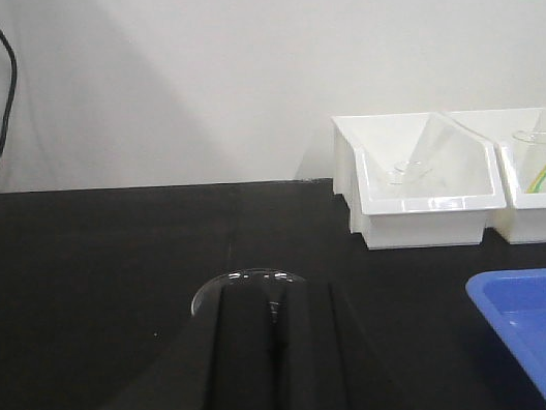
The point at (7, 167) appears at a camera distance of 81.0 cm.
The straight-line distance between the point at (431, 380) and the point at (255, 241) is 28.7 cm.
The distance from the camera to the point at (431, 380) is 39.0 cm.
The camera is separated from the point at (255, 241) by 62.5 cm.
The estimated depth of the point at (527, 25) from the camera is 76.1 cm.
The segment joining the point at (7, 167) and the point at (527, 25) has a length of 82.8 cm.
